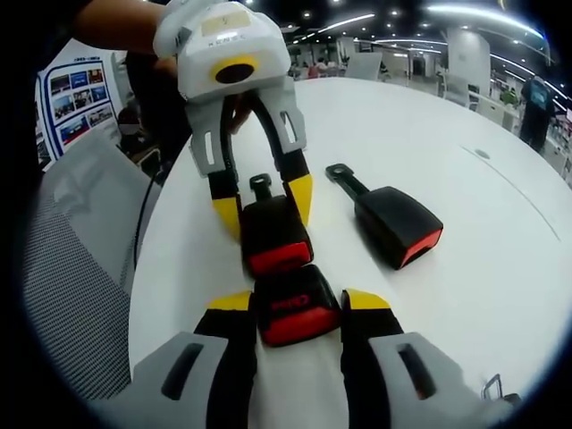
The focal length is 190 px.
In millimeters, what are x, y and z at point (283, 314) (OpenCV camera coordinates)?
(-5, 58, 96)

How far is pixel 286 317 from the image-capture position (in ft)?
0.310

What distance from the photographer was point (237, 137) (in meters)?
0.396

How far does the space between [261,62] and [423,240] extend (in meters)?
0.150

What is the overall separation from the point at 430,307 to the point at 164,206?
1.123 ft

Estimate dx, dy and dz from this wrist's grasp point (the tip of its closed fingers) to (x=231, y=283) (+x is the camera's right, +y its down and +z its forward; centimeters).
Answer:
(-5.3, -0.4, 1.3)

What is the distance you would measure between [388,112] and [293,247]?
0.453 m

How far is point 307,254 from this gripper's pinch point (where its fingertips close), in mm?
33

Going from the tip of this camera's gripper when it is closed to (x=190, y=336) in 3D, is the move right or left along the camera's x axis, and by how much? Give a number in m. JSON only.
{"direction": "left", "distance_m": 0.045}

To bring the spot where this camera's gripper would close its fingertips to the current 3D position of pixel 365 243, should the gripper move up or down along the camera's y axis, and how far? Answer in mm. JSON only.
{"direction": "up", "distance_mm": 36}

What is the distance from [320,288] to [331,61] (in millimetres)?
5561

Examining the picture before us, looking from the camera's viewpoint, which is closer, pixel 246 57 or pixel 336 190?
pixel 246 57

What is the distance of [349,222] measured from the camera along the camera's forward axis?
0.536ft

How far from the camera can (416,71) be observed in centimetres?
304.6

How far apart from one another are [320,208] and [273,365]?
142 millimetres

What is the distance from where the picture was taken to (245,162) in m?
0.289

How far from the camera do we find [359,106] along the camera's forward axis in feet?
1.443

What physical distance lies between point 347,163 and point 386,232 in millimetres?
140

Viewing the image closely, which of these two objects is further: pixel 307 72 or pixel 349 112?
pixel 307 72

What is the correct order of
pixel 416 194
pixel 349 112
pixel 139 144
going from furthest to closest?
pixel 139 144, pixel 349 112, pixel 416 194

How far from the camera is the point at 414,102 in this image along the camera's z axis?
1.543 ft

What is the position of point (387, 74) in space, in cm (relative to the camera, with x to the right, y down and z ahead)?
(242.1, -346.5, 338.4)

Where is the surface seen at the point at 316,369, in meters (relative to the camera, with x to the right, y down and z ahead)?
(0.015, 0.095, 0.083)

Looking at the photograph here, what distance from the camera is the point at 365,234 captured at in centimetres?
15.0

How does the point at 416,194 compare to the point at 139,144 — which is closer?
the point at 416,194

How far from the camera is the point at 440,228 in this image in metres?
0.105

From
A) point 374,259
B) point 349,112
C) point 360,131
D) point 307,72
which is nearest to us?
point 374,259
